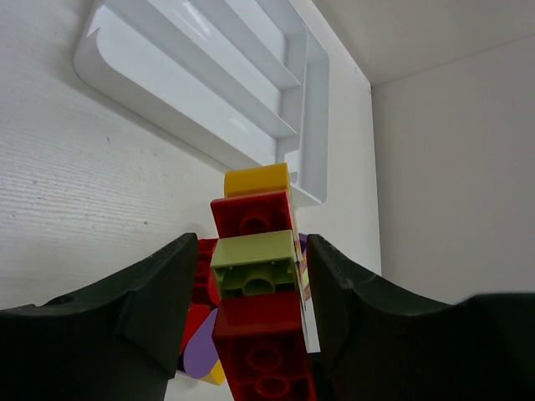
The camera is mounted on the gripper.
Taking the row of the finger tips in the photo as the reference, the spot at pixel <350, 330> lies below it.
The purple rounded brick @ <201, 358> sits 0.170 m from the gripper's fingertips.
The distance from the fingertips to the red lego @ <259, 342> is 0.048 m.
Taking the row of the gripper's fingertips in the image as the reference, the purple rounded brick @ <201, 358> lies below it.
